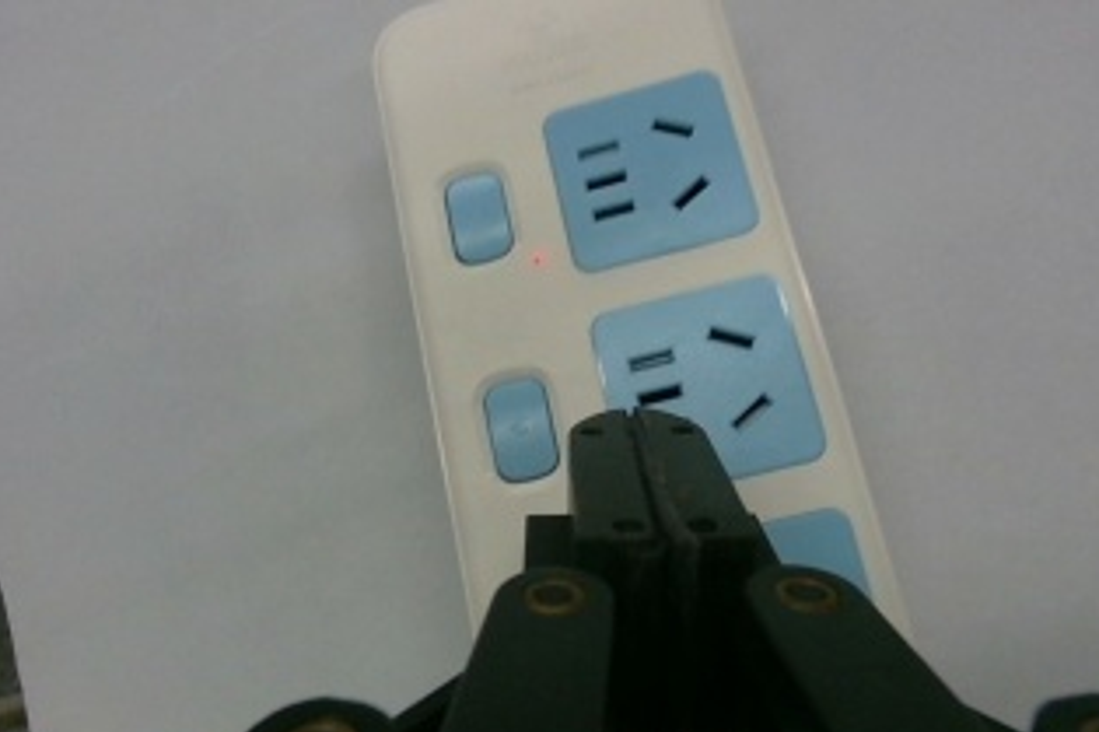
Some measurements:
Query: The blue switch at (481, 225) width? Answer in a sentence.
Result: I'd estimate 1.1 centimeters.
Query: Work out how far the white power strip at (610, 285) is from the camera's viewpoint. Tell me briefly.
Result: About 13.7 centimeters from the camera.
